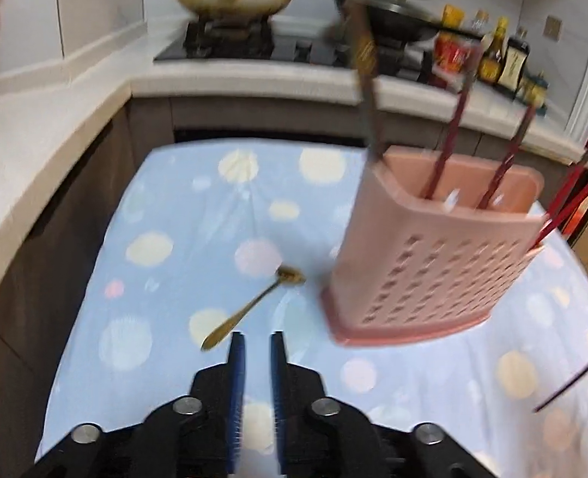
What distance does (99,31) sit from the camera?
59.9 cm

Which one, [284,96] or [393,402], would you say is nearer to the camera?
[393,402]

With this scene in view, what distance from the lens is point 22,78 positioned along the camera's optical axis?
464mm

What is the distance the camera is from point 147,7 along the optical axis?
0.87 metres

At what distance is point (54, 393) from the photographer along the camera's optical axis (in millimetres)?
187

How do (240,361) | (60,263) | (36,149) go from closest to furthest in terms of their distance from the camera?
(240,361) → (36,149) → (60,263)

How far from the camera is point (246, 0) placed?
24.39 inches

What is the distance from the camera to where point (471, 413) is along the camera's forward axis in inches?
8.90

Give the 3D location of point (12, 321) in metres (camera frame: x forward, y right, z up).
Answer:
(0.252, -0.294, -0.085)

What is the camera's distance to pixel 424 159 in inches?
8.58

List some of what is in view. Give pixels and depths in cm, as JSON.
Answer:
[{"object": "spoon", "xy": [253, 306], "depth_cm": 27.5}]

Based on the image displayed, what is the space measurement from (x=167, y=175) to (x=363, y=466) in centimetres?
39.9

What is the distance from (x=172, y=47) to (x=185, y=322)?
730mm

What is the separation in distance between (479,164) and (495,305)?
0.493 feet

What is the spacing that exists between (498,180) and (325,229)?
186 mm

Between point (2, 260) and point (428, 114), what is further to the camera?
point (428, 114)

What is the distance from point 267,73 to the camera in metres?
0.58

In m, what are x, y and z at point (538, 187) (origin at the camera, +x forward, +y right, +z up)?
(0.244, 0.225, 0.049)
